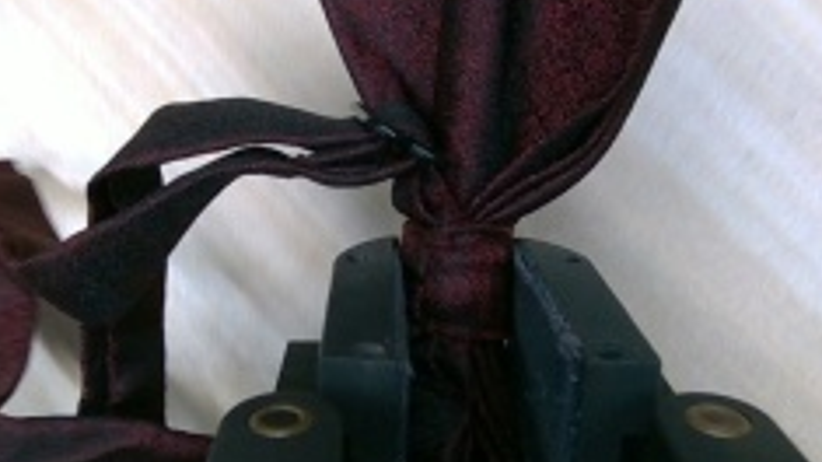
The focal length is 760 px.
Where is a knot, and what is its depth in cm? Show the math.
Pixel: (456, 253)
Edges: (454, 337), (458, 226)
Apparent size = √((458 − 454)² + (337 − 226)²) = 111 px
True size ≈ 1.4 cm
Distance = focal length × true size ÷ apparent size = 760 × 1.4 ÷ 111 = 9.6 cm
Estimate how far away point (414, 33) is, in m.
0.097
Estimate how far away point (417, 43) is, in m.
0.096
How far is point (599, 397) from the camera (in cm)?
7.5
